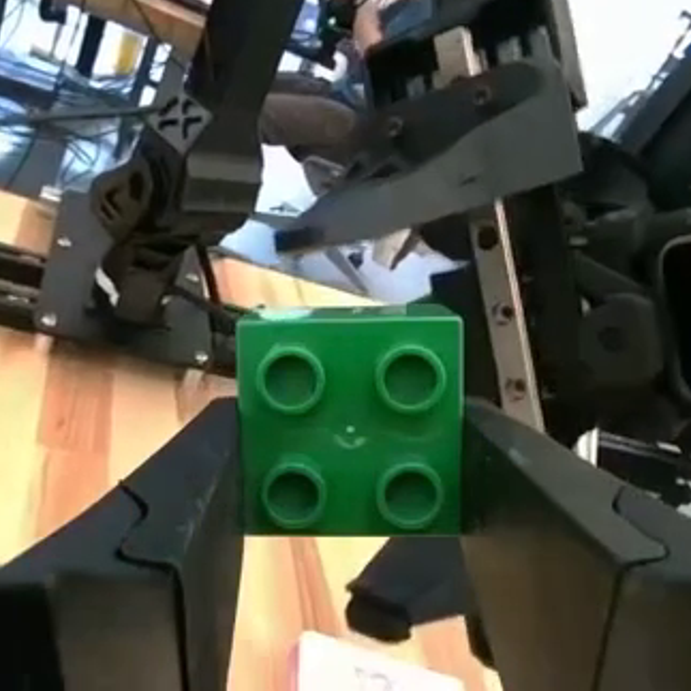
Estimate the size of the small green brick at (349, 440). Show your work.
True span: about 3.2 cm
Endpoints: (349, 309), (349, 533)
Span in the image = 533 - 309 = 224 px
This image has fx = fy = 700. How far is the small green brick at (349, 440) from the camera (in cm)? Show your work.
Depth = focal length * true span / span in the image = 700 * 3.2 / 224 = 10.0 cm
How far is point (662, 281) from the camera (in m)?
0.173
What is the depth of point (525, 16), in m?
0.175
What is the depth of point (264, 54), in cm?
40.3
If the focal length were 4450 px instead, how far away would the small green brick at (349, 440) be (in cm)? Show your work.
Depth = focal length * true span / span in the image = 4450 * 3.2 / 224 = 63.6 cm
